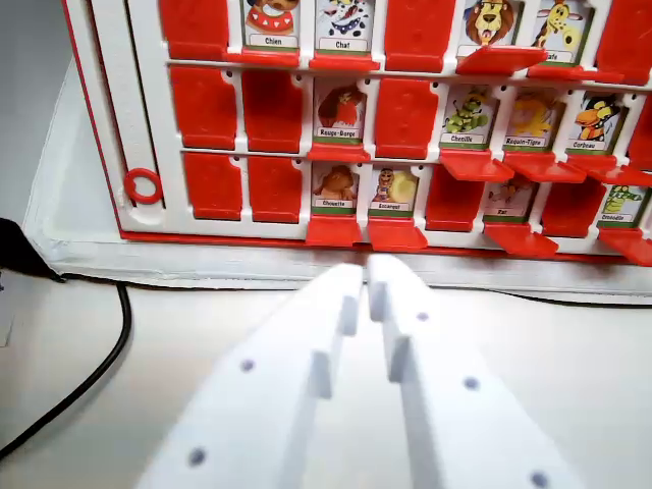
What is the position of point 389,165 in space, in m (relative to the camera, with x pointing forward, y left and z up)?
(0.189, -0.033, 0.035)

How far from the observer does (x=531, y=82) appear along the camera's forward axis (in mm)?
164

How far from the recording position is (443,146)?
185mm

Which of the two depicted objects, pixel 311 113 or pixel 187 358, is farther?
pixel 187 358

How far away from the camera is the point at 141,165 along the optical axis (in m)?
0.184

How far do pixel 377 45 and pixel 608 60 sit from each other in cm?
10.7

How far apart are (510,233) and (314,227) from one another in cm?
10.8

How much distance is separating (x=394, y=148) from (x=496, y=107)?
0.053m

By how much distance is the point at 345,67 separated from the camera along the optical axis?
153 mm

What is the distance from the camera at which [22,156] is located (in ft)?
0.704

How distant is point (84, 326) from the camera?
204 millimetres

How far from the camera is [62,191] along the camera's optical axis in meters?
0.219

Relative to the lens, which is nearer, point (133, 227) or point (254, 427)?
point (254, 427)

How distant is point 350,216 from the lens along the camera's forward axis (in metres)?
0.200

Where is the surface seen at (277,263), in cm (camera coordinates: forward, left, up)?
(20.8, 2.9, -1.9)

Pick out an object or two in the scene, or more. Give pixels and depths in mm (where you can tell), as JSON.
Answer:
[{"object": "snail card", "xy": [393, 187], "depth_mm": 196}, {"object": "owl card", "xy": [334, 185], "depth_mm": 195}, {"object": "black cable", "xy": [117, 349]}, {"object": "small red ring", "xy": [143, 187]}, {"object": "pale worktop", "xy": [92, 448], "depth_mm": 181}, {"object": "big game board", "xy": [131, 113], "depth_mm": 172}]

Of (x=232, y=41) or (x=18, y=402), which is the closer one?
(x=232, y=41)
